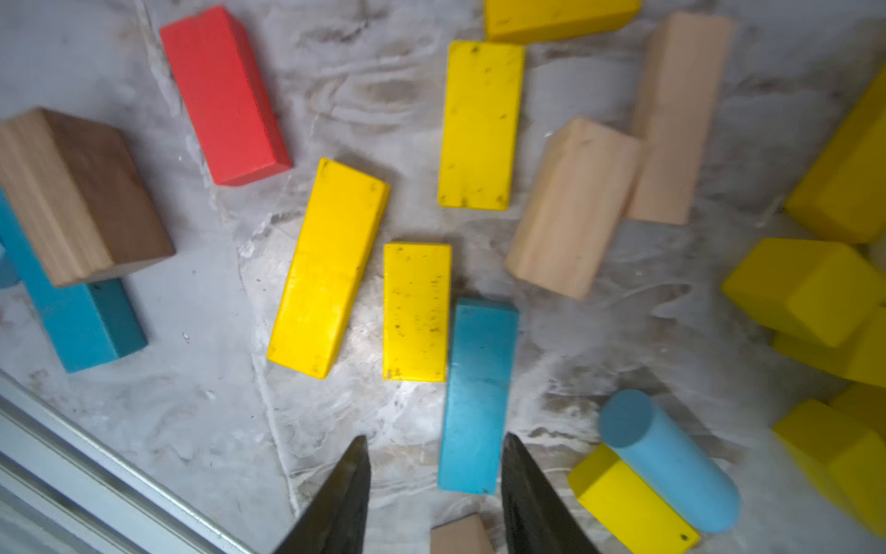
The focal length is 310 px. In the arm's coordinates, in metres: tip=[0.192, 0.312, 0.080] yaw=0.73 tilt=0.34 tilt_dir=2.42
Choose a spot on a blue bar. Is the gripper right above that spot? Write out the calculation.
Blue bar: pixel (478, 393)
Where the gripper would land: (442, 378)
Gap right in the picture ≈ 0.017 m
Gap up in the picture ≈ -0.008 m
Picture right, in the arm's axes = (cos(yaw), sin(yaw)) = (cos(0.73), sin(0.73)) = (0.745, 0.667)
Picture up, in the arm's axes = (-sin(yaw), cos(yaw)) = (-0.667, 0.745)
Move = gap right * picture right + gap up * picture up = 0.017 * (0.745, 0.667) + (-0.008) * (-0.667, 0.745) = (0.018, 0.005) m
Target = tip + move = (0.192, 0.312) + (0.018, 0.005) = (0.210, 0.317) m
Distance to move = sqrt(0.018^2 + 0.005^2) = 0.019 m
Lined up (within 0.02 m)? 0.019 < 0.02, so yes
